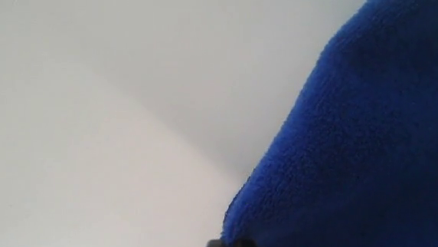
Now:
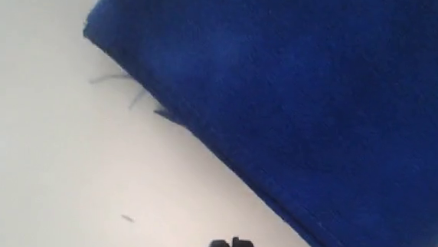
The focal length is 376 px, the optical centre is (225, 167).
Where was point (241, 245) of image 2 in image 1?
on the gripper
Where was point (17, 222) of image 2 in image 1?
out of view
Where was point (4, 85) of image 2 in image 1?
out of view
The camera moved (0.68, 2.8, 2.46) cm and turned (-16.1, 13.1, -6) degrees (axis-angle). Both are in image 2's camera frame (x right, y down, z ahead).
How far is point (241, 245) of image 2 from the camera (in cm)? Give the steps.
Same point in image 1: it moves with the camera, so can't triangulate
Depth ≈ 10.9 cm
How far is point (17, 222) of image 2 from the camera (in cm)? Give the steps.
Same point in image 1: out of view, so can't triangulate
Depth ≈ 19.9 cm
